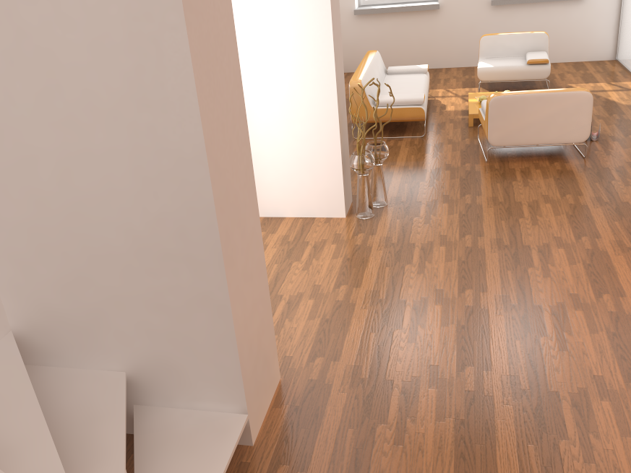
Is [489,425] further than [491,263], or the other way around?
[491,263]

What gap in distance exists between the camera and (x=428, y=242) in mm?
4725

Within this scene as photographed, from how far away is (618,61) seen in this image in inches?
377

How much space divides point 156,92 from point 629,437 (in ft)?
8.09

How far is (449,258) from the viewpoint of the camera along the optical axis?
177 inches

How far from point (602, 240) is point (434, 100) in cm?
437

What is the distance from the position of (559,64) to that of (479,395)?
26.3 ft

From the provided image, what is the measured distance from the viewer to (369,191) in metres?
5.15

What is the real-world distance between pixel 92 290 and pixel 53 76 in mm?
930

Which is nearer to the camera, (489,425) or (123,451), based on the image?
(123,451)

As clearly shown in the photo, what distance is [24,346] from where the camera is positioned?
302 cm

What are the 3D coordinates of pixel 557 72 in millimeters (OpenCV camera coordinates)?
(3521, -2388, 9351)

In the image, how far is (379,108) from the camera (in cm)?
701

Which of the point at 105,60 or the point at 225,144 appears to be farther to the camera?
the point at 225,144

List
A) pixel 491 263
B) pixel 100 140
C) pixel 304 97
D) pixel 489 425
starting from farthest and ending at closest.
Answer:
pixel 304 97 → pixel 491 263 → pixel 489 425 → pixel 100 140

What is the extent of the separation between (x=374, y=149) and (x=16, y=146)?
10.3 ft

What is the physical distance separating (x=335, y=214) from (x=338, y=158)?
0.49 metres

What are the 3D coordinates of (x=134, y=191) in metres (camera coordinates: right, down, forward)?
(-0.71, -0.18, 2.52)

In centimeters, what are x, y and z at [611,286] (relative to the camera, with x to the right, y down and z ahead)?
(182, 31, 398)

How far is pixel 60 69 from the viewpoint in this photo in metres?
2.35

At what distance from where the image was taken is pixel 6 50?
2.37 meters

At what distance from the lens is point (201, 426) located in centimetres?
286

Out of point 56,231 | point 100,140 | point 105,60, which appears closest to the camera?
point 105,60
